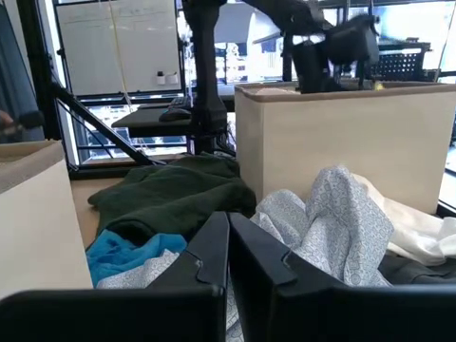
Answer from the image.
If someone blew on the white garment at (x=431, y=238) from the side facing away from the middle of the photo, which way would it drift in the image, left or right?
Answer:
Left.
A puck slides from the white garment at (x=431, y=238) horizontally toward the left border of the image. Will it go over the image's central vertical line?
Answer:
Yes.
